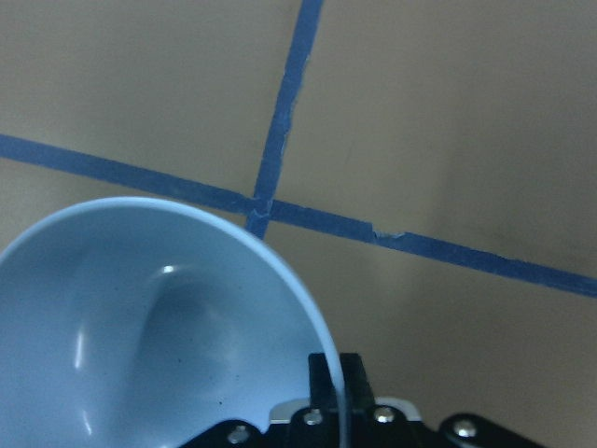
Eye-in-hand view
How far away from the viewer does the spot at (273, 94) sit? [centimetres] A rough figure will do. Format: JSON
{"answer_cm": 23}

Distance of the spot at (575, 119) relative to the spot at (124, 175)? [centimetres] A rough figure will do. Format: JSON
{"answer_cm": 25}

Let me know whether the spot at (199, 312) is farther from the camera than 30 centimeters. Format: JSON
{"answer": false}

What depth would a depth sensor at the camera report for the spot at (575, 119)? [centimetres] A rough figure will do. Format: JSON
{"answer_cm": 25}

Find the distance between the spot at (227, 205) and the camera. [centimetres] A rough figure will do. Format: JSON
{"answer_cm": 23}

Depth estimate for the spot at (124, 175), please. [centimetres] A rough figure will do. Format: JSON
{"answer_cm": 22}

